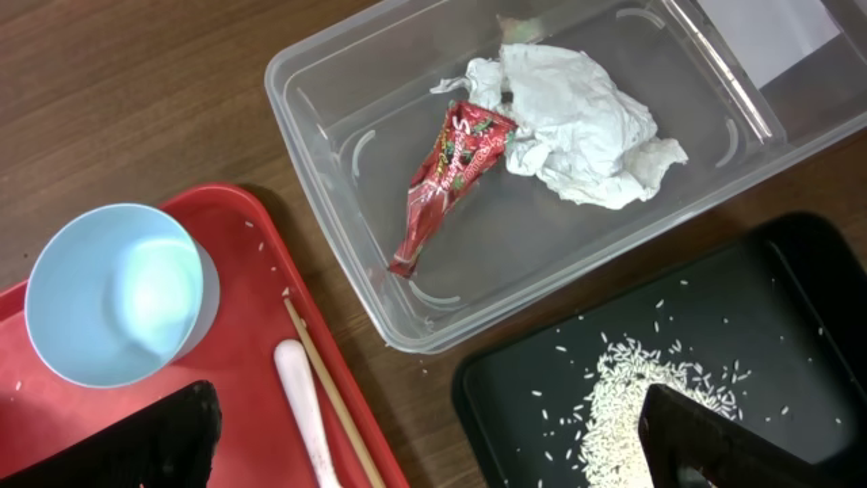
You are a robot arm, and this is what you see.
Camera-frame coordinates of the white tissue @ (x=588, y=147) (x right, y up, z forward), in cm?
(9.9, 6.0, 27.4)

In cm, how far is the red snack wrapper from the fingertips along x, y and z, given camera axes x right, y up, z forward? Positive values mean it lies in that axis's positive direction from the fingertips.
(3.5, 11.5, 22.1)

